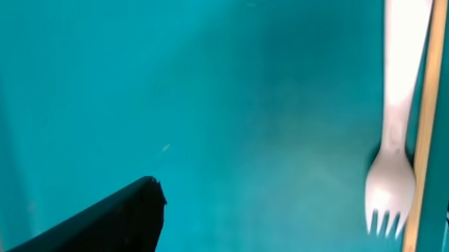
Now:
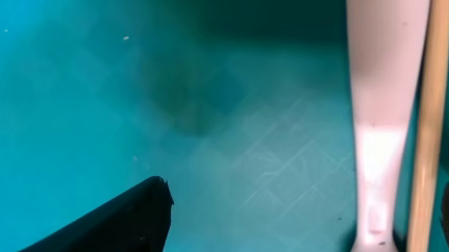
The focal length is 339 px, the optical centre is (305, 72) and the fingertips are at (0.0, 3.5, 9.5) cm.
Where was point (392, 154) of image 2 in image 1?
[407, 87]
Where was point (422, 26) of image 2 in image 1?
[429, 8]
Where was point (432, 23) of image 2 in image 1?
[435, 6]
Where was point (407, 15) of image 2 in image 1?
[421, 0]
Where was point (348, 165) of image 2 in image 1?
[378, 97]
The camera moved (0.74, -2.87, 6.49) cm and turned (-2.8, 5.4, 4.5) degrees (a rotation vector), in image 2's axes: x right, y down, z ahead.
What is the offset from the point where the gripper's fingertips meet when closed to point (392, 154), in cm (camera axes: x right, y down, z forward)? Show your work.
Match in image 1: (407, 87)
Lens distortion: small
With the camera's turn undone = (407, 87) rotated by (2.8, -5.4, -4.5) degrees = (373, 64)
Shift in y = 64 − 154 = -90 px
Pixels from centre = 64 − 72 = -8 px
Depth = (focal length × move down − pixels from centre × move ahead) ÷ shift = (339 × (-2.87) − (-8) × 6.49) ÷ (-90) = (-972.93 − (-51.92)) ÷ (-90) = -921.01 ÷ (-90) = 10.2 cm
Right of the camera = (x − centre x) × depth ÷ focal length = (392 − 305) × 10.2 ÷ 339 = 2.6 cm
Down from the camera = (y − centre y) × depth ÷ focal length = (154 − 72) × 10.2 ÷ 339 = 2.5 cm
From the fingertips = (right, down, depth) − fingertips = (2.6, 2.5, 10.2) − (0.0, 3.5, 9.5) = (2.6, -1.0, 0.7) cm
Would closing now pinch that exact spot? maybe
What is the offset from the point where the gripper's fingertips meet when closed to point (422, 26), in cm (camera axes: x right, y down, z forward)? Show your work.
Match in image 1: (429, 8)
Lens distortion: small
With the camera's turn undone = (429, 8) rotated by (2.8, -5.4, -4.5) degrees = (389, -15)
Shift in y = -15 − 26 = -41 px
Pixels from centre = -15 − 72 = -87 px
Depth = (focal length × move down − pixels from centre × move ahead) ÷ shift = (339 × (-2.87) − (-87) × 6.49) ÷ (-41) = (-972.93 − (-564.63)) ÷ (-41) = -408.3 ÷ (-41) = 10.0 cm
Right of the camera = (x − centre x) × depth ÷ focal length = (422 − 305) × 10.0 ÷ 339 = 3.5 cm
Down from the camera = (y − centre y) × depth ÷ focal length = (26 − 72) × 10.0 ÷ 339 = -1.4 cm
From the fingertips = (right, down, depth) − fingertips = (3.5, -1.4, 10.0) − (0.0, 3.5, 9.5) = (3.5, -4.9, 0.5) cm
Would closing now pinch that exact spot? no
